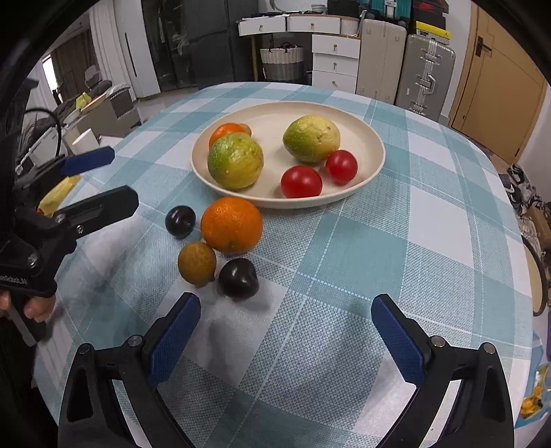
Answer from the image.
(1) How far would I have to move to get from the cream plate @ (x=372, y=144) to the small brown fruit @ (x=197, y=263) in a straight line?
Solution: 8.0 inches.
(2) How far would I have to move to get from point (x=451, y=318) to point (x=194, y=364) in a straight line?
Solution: 7.2 inches.
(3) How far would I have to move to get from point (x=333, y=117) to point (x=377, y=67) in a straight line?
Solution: 54.5 inches.
